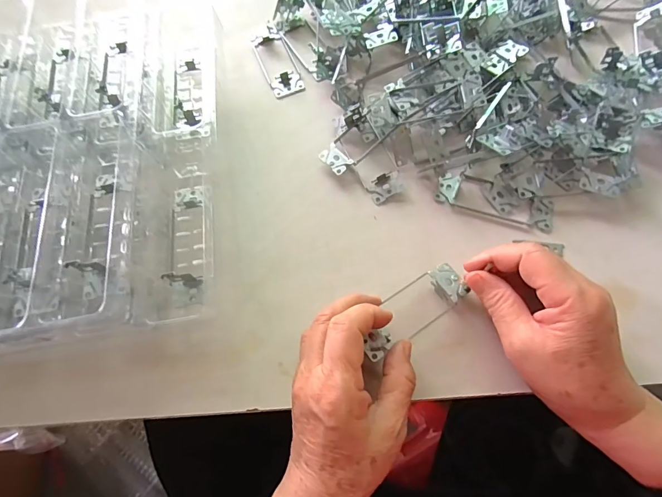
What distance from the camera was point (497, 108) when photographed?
0.377 meters

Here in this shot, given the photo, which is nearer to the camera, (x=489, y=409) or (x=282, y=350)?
(x=282, y=350)

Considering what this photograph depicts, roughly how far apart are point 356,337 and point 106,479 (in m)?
1.066

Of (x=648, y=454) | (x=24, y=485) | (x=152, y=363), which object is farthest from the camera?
(x=24, y=485)

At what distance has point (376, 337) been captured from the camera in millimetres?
299

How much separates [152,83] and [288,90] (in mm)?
137

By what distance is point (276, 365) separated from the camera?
32.5 cm

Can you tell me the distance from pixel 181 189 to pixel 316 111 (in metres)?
0.165

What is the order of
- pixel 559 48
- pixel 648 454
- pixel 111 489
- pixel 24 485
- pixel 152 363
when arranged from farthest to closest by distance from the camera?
pixel 111 489 → pixel 24 485 → pixel 559 48 → pixel 152 363 → pixel 648 454

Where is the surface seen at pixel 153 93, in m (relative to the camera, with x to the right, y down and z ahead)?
(-0.172, -0.150, 0.378)

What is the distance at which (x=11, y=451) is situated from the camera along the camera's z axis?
2.890 ft

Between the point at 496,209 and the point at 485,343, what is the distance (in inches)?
4.88

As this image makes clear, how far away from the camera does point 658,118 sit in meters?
0.356

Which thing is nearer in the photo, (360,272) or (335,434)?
(335,434)

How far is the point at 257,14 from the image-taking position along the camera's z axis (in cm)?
47.8

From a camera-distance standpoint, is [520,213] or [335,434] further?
[520,213]

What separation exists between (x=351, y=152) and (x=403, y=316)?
0.168m

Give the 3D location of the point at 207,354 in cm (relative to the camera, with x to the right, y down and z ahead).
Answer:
(-10.3, 8.9, 32.8)

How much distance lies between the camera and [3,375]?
0.329 m

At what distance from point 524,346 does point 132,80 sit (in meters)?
0.407

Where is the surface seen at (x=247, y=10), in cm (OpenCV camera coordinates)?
(-10.3, -29.3, 48.2)

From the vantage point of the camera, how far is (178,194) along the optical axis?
13.72 inches

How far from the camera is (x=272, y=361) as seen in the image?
0.326 meters
